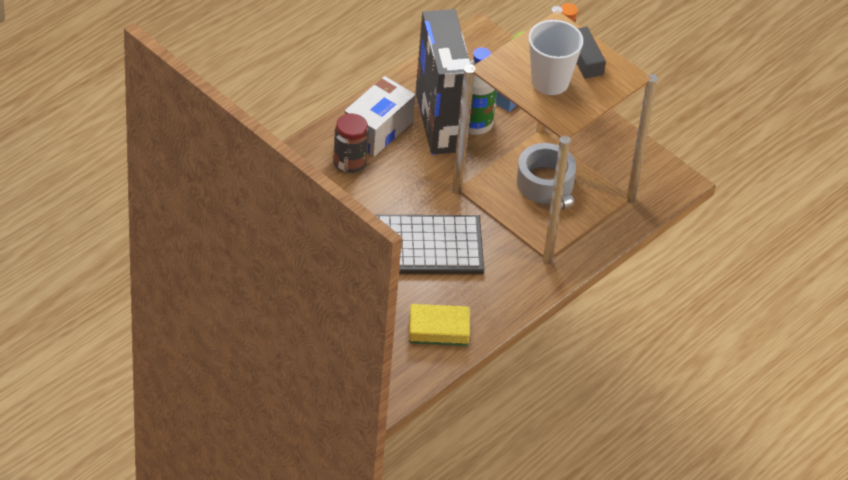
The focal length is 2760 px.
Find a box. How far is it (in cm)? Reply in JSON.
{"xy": [384, 112], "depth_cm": 494.1}
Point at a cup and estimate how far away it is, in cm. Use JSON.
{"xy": [553, 55], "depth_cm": 468.6}
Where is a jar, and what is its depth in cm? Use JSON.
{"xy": [351, 143], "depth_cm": 487.2}
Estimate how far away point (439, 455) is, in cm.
552.0
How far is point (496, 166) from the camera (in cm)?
496.2
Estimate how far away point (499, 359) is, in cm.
569.4
